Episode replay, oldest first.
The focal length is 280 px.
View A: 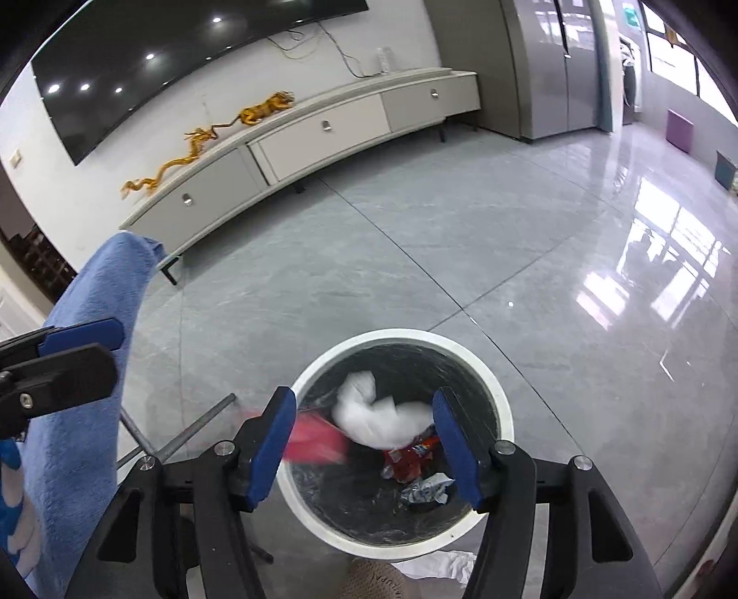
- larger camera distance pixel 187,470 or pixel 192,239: pixel 192,239
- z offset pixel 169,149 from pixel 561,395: 44 cm
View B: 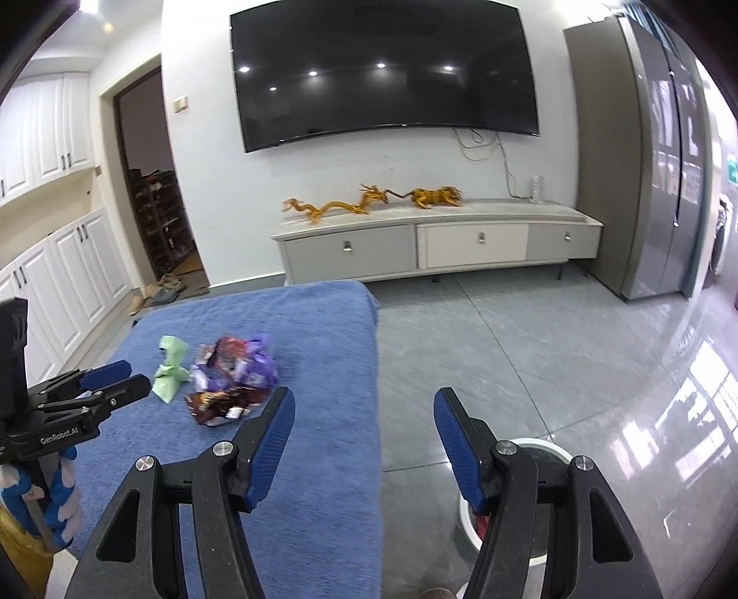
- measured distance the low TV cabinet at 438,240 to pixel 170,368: 118 cm
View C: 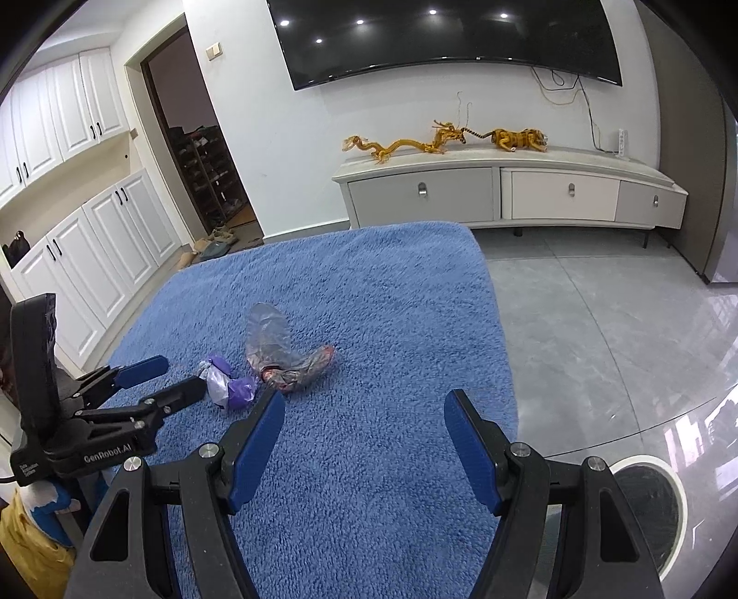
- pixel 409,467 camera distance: 16 cm
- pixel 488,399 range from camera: 18 cm
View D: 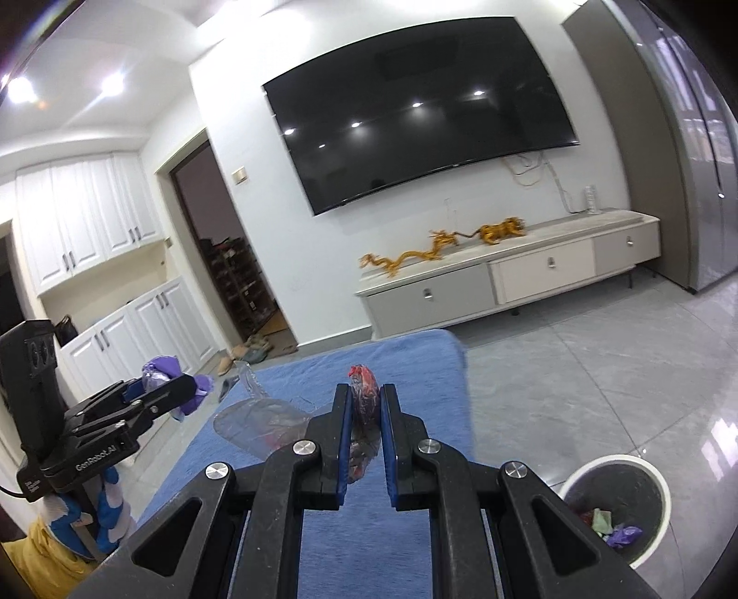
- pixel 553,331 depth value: 112 cm
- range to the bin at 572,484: 34 cm
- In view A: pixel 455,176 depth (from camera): 99 cm
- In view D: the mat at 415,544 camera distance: 22 cm
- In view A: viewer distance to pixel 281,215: 114 cm
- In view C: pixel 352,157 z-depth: 116 cm
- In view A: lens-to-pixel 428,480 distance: 36 cm
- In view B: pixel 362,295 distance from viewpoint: 52 cm
